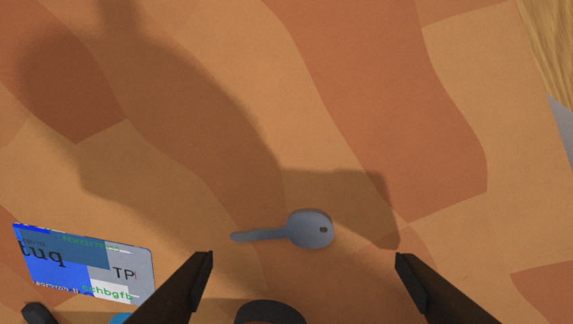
**Question:** Calculate the distance from the surface at (x=58, y=116) to the surface at (x=3, y=32). Roughly is fine.
**Answer:** 4 centimeters

**Question:** Let me know whether the key @ (x=295, y=229) is farther from the camera than 30 centimeters.
**Answer:** no

**Question:** Please report the distance between the lens and the card @ (x=86, y=264). Roughly is fine.
**Answer:** 22 centimeters

